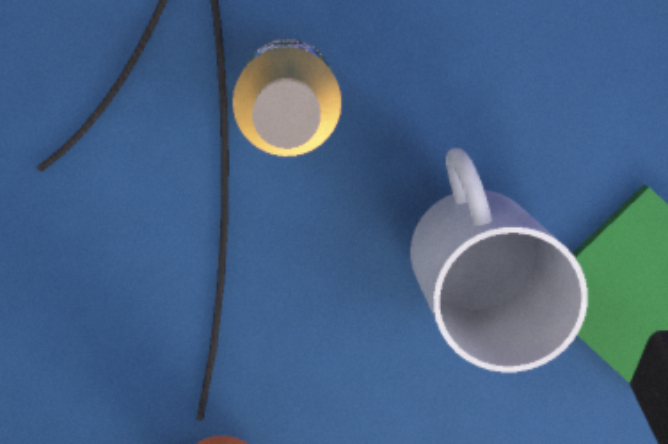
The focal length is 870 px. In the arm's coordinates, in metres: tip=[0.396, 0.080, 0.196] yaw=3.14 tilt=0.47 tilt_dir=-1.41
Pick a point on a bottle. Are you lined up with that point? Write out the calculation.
Bottle: pixel (286, 98)
Spot straight below the gripper: (271, 93)
Error right in the picture ≈ 0.007 m
Error up in the picture ≈ -0.002 m
Picture right, in the arm's axes = (cos(yaw), sin(yaw)) = (cos(3.14), sin(3.14)) = (-1.000, 0.002)
Picture up, in the arm's axes = (-sin(yaw), cos(yaw)) = (-0.002, -1.000)
Move = error right × picture right + error up × picture up = 0.007 × (-1.000, 0.002) + (-0.002) × (-0.002, -1.000) = (-0.007, 0.002) m
Target = tip + move = (0.396, 0.080) + (-0.007, 0.002) = (0.389, 0.082) m
Length of the move = √((-0.007)² + 0.002²) = 0.007 m
Lined up (within 0.02 m)? 0.007 < 0.02, so yes
